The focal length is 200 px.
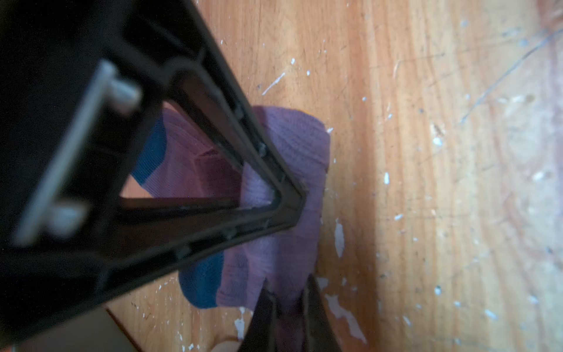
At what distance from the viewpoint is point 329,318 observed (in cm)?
9.6

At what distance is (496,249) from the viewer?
0.213 feet

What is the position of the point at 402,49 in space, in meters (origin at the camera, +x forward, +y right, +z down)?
(0.085, 0.050, -0.048)

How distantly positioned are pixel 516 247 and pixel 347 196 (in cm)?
5.5

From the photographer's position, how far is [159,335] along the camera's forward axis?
0.20 metres

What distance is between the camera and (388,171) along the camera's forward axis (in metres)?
0.09

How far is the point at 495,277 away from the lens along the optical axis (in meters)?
0.06

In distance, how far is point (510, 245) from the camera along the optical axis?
0.207 ft

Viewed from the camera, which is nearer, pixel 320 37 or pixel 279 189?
pixel 279 189

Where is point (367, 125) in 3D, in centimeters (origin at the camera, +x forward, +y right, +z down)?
(9.2, 3.8, -1.9)

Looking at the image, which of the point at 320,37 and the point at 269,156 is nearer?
the point at 269,156

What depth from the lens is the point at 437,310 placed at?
0.07 m

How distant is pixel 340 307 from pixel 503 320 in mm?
55

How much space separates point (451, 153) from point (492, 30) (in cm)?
4.1

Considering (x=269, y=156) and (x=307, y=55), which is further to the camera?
(x=307, y=55)

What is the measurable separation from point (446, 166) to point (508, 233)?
0.03 metres

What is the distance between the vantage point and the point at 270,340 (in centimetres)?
5.9
